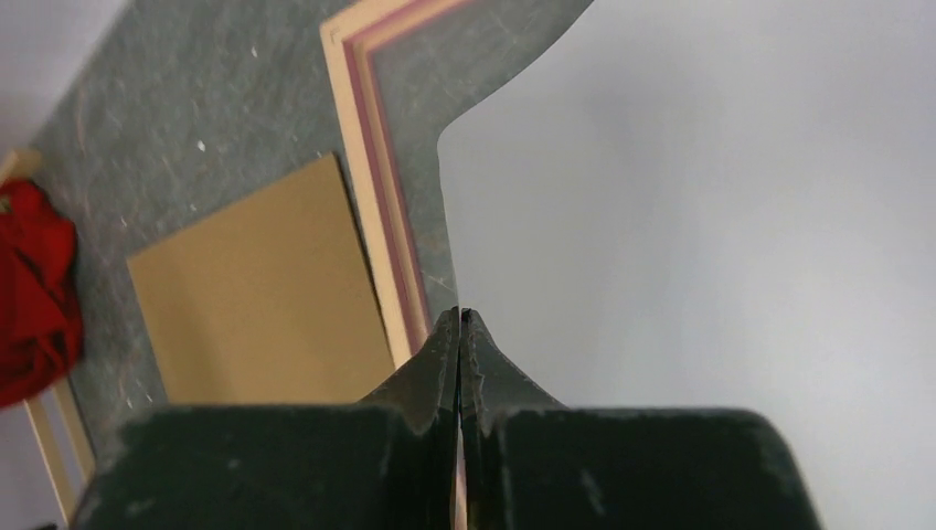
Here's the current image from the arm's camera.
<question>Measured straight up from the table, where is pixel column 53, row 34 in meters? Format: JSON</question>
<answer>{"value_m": 0.020}</answer>
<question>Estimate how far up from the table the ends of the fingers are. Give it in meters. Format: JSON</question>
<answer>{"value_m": 0.117}</answer>
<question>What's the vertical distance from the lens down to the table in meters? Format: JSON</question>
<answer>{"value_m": 0.242}</answer>
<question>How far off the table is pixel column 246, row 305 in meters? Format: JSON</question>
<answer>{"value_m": 0.000}</answer>
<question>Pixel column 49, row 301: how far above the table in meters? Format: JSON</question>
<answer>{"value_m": 0.028}</answer>
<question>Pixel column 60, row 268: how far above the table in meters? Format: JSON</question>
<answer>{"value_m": 0.018}</answer>
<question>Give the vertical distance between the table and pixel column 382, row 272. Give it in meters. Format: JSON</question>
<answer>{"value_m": 0.019}</answer>
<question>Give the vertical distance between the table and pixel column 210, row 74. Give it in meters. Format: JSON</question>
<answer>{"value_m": 0.000}</answer>
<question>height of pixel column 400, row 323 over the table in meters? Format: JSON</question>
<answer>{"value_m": 0.020}</answer>
